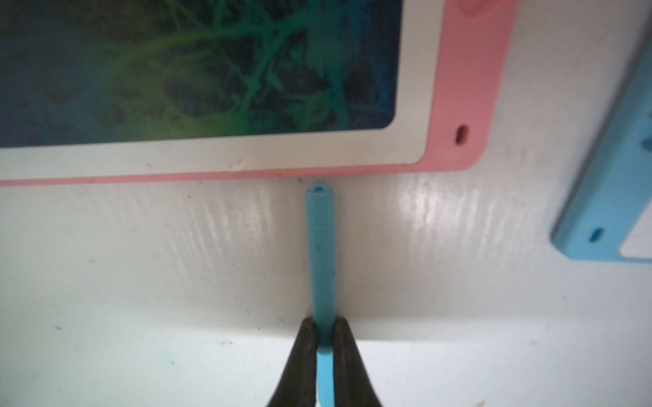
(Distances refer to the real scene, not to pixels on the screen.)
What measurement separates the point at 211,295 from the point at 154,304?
0.083ft

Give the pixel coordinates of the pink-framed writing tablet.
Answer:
[454,88]

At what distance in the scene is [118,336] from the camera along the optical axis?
10.1cm

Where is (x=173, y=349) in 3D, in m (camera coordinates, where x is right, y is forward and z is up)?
(-0.069, 0.104, -0.063)

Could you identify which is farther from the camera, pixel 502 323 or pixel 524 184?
pixel 502 323

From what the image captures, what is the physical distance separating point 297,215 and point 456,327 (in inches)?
2.99

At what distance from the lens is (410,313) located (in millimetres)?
88

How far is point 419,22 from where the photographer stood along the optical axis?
5.0 centimetres

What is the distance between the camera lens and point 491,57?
0.170 feet

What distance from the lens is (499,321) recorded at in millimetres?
87

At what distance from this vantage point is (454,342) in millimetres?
94

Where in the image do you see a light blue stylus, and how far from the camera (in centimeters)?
[320,247], 7.4 centimeters

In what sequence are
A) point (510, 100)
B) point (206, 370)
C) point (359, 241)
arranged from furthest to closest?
1. point (206, 370)
2. point (359, 241)
3. point (510, 100)

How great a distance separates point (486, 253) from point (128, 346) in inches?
6.02

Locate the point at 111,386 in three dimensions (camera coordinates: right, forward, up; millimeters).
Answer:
(-111, 118, -90)

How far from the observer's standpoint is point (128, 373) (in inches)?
4.43

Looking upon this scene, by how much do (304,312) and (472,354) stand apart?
73 mm

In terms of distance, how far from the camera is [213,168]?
0.214 feet
